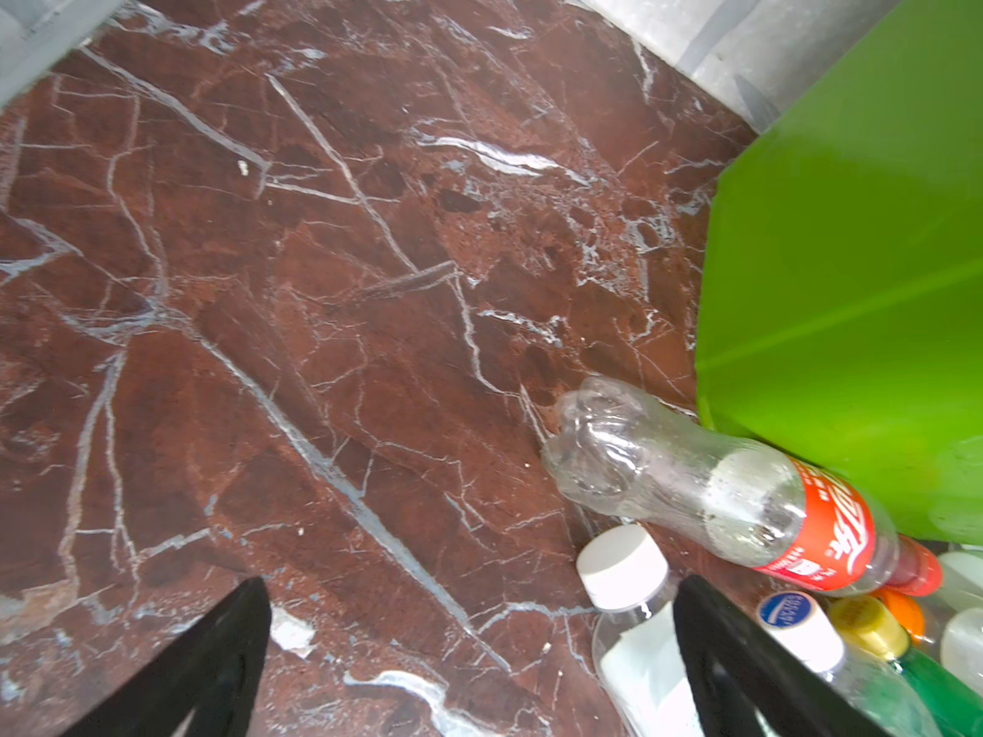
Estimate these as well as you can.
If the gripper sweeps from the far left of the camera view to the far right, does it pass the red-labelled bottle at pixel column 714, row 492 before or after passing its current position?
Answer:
After.
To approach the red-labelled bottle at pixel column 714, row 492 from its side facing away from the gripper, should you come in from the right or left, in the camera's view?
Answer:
Right.
